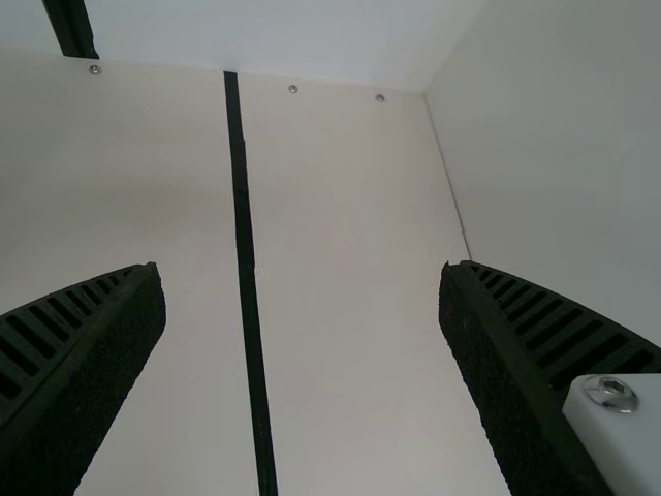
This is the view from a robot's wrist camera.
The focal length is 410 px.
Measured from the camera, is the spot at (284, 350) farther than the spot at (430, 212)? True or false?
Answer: false
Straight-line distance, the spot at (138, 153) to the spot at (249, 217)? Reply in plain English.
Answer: 152 millimetres
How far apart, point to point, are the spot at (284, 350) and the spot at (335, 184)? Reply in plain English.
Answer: I'd say 232 millimetres.
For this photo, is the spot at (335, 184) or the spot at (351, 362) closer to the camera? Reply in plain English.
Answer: Should be the spot at (351, 362).
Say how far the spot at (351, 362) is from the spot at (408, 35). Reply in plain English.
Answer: They're about 444 millimetres apart.
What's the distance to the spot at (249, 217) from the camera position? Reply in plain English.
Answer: 494 millimetres or so.
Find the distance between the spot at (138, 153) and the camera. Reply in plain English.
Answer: About 482 millimetres.
